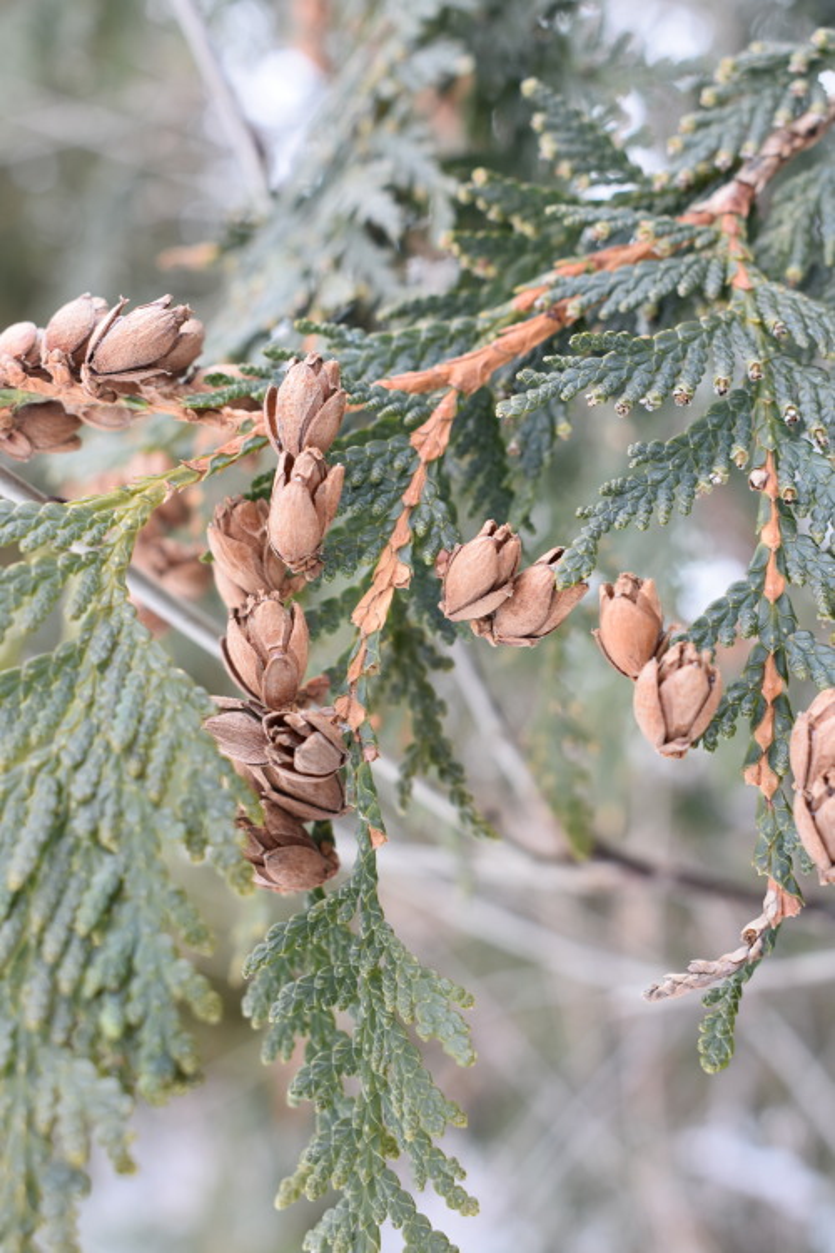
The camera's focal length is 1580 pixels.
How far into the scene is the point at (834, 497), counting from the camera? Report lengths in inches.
The depth is 5.8 inches.
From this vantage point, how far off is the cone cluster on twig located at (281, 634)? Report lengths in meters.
About 0.144 meters.
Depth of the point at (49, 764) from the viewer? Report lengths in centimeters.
Looks like 16.1 centimeters.
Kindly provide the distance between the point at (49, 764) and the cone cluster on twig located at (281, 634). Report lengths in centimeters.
Just about 3.3 centimeters.
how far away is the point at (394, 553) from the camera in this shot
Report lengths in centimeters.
15.4 centimeters from the camera.
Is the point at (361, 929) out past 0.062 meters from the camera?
Yep.
